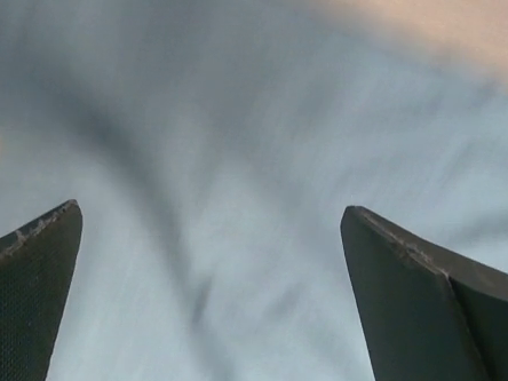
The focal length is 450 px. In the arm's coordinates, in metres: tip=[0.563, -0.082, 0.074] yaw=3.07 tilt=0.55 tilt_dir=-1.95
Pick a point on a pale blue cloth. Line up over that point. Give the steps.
Pale blue cloth: at (213, 121)
Where the gripper would land: (195, 160)
Gap right in the image ≈ 0.008 m
Gap up in the image ≈ 0.017 m
Image right, in the arm's axes = (cos(yaw), sin(yaw)) = (cos(3.07), sin(3.07)) = (-0.997, 0.072)
Image up, in the arm's axes = (-sin(yaw), cos(yaw)) = (-0.072, -0.997)
Move = gap right × image right + gap up × image up = 0.008 × (-0.997, 0.072) + 0.017 × (-0.072, -0.997) = (-0.009, -0.016) m
Target = tip + move = (0.563, -0.082) + (-0.009, -0.016) = (0.554, -0.098) m
Distance to move = √((-0.009)² + (-0.016)²) = 0.018 m
Lined up before the move (within 0.02 m)? 0.018 < 0.02, so yes
